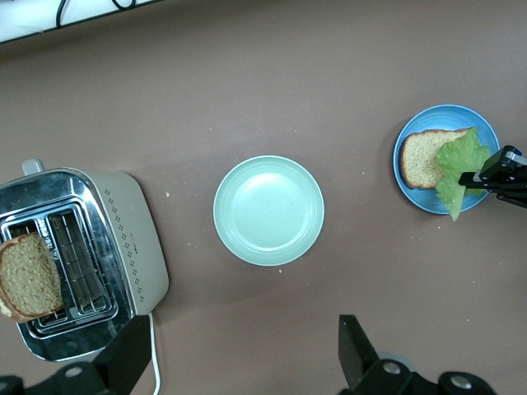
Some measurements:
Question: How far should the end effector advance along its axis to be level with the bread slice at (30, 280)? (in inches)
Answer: approximately 9.0 in

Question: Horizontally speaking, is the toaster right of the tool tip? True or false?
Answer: false

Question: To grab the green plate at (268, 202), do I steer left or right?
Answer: right

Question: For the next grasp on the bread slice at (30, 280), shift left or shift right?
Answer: left

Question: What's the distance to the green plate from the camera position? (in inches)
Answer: approximately 23.2 in

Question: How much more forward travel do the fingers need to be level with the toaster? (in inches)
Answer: approximately 9.8 in

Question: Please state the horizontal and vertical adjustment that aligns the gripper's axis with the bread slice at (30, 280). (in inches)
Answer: left by 11.3 in and down by 2.3 in

